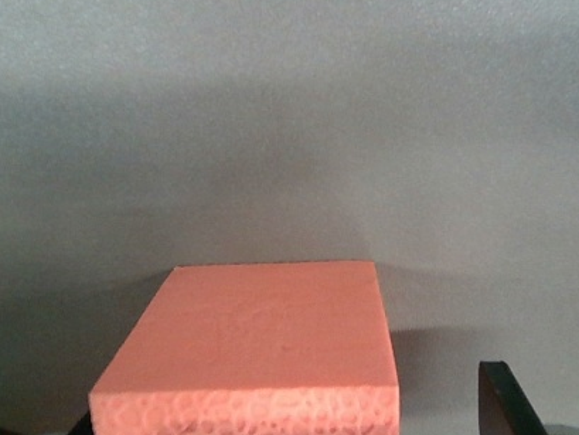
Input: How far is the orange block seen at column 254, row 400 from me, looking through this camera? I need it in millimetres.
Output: roughly 108 mm
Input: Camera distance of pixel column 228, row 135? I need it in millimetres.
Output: roughly 152 mm
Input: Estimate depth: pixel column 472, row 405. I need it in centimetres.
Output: roughly 17.6 cm
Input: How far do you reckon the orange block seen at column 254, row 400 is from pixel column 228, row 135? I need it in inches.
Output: roughly 2.9 in
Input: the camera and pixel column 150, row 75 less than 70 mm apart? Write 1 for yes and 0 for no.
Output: 0
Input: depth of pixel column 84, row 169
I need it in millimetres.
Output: roughly 159 mm
